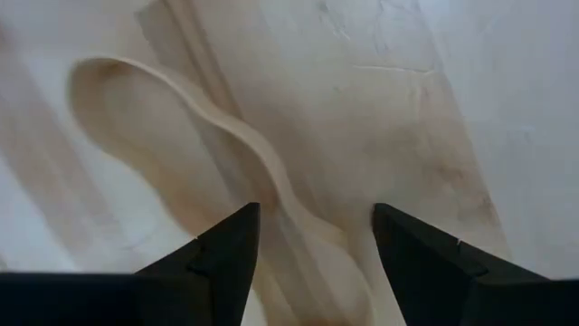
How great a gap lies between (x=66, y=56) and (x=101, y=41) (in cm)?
1.7

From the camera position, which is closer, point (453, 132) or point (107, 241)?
point (453, 132)

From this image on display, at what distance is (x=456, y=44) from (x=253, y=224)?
0.083 metres

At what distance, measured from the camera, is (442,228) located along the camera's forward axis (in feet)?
0.343

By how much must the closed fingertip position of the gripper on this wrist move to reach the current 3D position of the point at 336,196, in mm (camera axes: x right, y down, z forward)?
(7, -7, -1)

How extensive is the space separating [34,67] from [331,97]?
0.379 ft

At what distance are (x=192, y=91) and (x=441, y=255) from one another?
0.303 feet

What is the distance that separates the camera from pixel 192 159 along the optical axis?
114 millimetres

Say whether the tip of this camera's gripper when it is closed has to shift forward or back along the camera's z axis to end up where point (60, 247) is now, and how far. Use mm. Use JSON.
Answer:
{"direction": "forward", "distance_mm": 27}

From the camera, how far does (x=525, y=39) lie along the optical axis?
86 mm

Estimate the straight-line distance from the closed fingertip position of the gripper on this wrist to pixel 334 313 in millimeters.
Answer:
45

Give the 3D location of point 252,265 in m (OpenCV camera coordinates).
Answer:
(-0.012, 0.032, 0.093)

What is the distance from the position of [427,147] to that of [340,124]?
0.098 ft

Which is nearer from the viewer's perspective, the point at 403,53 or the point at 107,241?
the point at 403,53

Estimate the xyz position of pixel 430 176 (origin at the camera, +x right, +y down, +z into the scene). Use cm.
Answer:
(4.8, 0.4, 10.1)

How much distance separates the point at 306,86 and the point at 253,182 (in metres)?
0.040

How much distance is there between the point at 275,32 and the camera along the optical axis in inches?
3.83

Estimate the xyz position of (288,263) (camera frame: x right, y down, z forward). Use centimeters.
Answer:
(-0.1, 4.0, 11.9)

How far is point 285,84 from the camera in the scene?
0.101 m

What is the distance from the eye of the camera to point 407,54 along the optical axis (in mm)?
92

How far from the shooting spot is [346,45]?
0.095 metres

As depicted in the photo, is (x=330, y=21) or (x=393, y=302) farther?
(x=393, y=302)

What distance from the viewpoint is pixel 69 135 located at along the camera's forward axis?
0.120m

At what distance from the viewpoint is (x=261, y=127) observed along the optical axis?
106 millimetres

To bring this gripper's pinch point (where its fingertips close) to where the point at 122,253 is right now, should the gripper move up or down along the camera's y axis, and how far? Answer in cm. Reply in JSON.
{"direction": "down", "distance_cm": 2.1}
